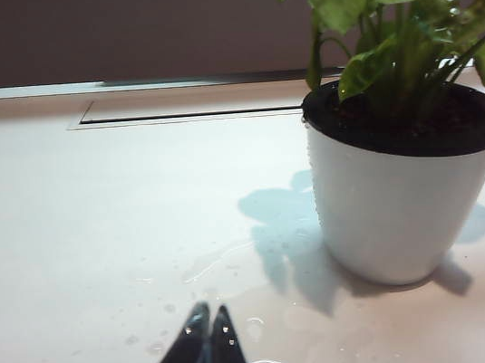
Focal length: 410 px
Along the gripper's own up/down axis, how far is the plant from the gripper's pointing line?
up 0.5 inches
Give the lateral move that would center the gripper on the plant.
a: left 4.0 inches b: right 4.0 inches
b
How far back from the lens is the plant?
a: 4.8 inches b: 2.4 inches c: 9.7 inches
c
